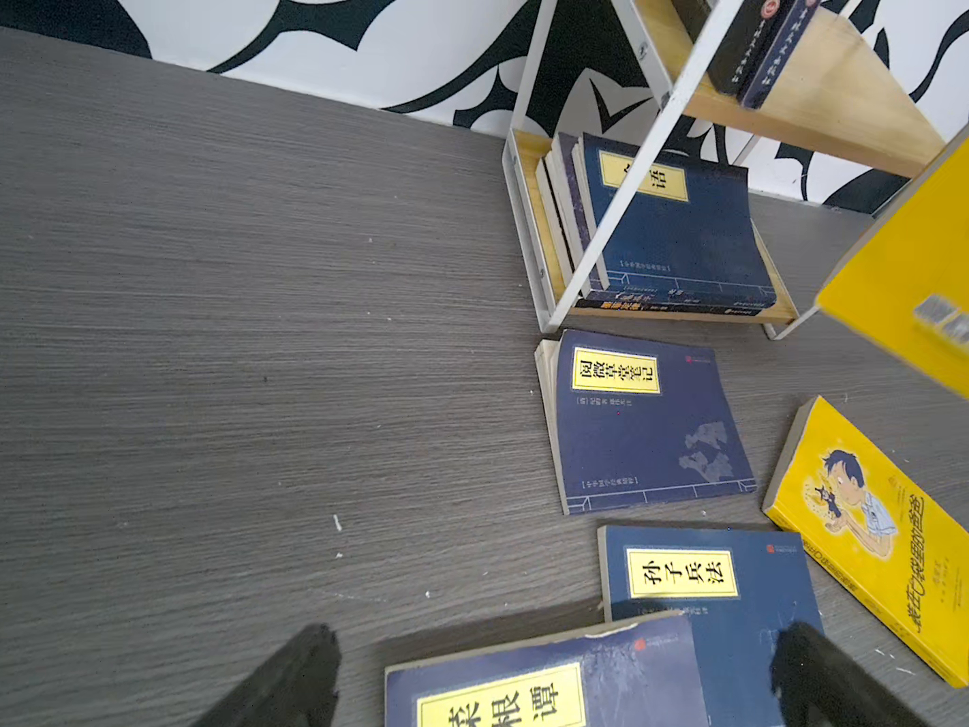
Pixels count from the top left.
**Treating the image as a 2D array with row 0 at the bottom, is the dark blue portrait book @ <639, 416> in a higher-numbered row than the navy book @ <725, 575>?**
yes

**Someone sees this photo reflected in a mirror. Which half, left or right, should they look at to find the dark blue portrait book @ <639, 416>?**
left

**For the yellow cartoon book @ <871, 524> to stay on its side of the gripper but get farther away, must it move left or right in the camera's view?**
right

**Could the gripper sweep through the whole left half of the photo and hit the yellow cartoon book @ <871, 524>?**
no

